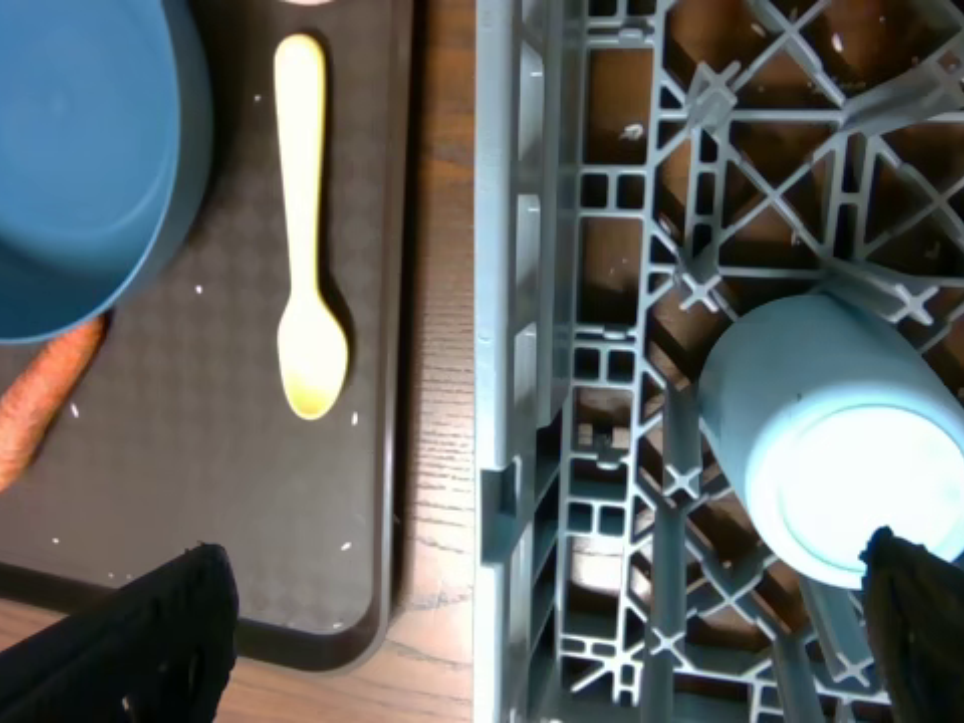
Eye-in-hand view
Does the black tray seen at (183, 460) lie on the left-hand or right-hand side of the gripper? Left
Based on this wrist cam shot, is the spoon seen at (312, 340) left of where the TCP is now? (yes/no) Yes
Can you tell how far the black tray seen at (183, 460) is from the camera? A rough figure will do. 13 inches
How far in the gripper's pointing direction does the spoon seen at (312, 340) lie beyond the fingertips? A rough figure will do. 8 inches
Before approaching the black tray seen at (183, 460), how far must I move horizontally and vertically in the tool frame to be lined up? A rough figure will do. Left 7 inches, down 4 inches
